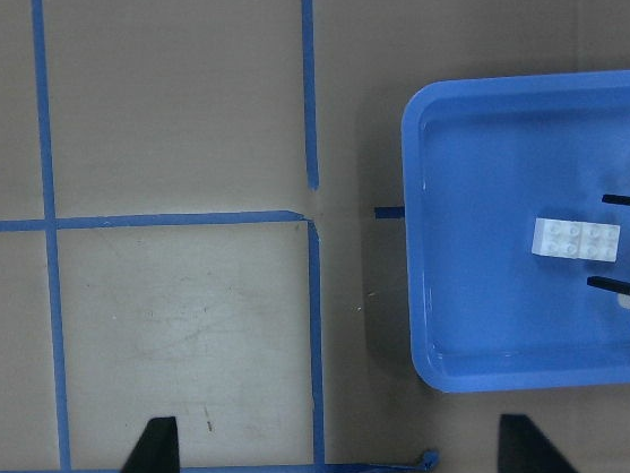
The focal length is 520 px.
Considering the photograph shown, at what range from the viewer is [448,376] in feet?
1.49

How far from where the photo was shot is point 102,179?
46.8 centimetres

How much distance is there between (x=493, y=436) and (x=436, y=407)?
6.0cm

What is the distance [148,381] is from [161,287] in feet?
0.29

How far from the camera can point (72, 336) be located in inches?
18.82

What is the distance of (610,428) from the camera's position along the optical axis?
492mm

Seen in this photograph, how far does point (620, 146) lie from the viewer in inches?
18.58

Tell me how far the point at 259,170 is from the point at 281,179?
0.02m

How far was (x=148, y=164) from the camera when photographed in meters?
0.47

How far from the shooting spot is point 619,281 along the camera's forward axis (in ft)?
1.58

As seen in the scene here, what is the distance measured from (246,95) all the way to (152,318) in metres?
0.22

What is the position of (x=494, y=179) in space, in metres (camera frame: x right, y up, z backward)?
(0.161, 0.051, -0.473)

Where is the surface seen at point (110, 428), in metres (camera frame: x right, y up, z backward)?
(-0.191, -0.179, -0.485)

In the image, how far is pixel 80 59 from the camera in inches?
18.09

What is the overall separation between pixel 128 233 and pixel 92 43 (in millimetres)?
171

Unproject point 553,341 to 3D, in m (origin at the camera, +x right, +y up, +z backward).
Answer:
(0.217, -0.095, -0.485)

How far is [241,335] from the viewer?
0.48m

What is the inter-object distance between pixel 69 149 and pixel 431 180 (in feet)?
1.07
